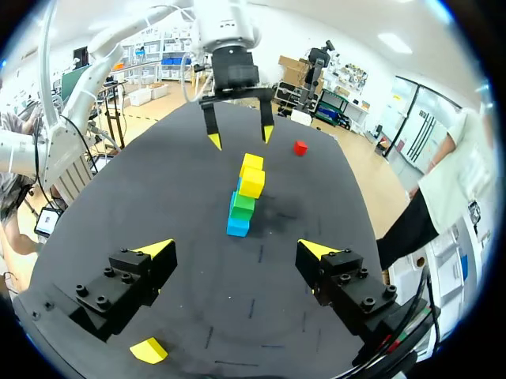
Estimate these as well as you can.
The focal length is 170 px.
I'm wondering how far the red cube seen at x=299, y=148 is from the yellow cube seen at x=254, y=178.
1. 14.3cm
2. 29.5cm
2

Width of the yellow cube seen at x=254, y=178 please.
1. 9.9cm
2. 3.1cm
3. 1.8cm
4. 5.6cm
2

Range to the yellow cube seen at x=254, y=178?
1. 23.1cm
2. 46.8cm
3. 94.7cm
1

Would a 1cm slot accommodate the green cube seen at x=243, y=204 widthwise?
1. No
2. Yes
1

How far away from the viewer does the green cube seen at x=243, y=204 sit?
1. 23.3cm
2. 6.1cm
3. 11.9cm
1

